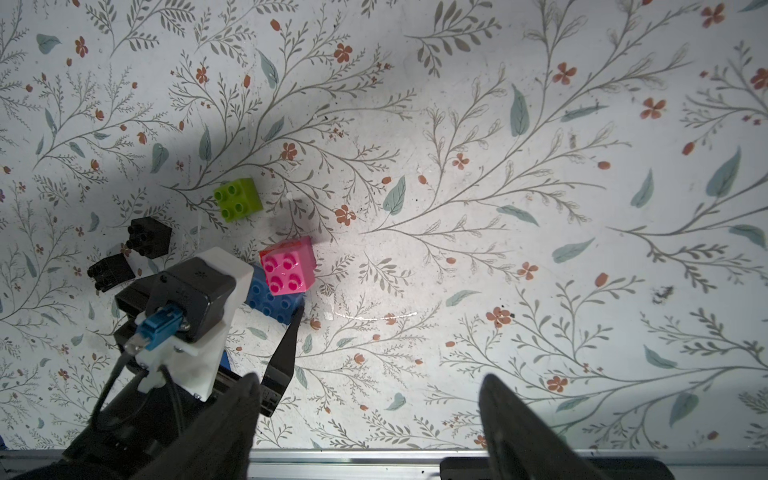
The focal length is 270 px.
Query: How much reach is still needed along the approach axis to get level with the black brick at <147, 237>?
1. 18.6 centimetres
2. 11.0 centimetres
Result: 1
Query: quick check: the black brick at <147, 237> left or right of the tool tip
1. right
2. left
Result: 2
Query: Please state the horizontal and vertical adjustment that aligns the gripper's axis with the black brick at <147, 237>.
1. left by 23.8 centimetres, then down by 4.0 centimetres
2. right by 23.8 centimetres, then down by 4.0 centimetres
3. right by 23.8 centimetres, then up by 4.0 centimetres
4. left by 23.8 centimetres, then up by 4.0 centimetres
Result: 1
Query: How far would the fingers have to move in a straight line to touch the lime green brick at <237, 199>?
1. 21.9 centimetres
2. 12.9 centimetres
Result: 1
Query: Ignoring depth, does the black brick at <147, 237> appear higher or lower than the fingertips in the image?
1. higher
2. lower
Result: 1
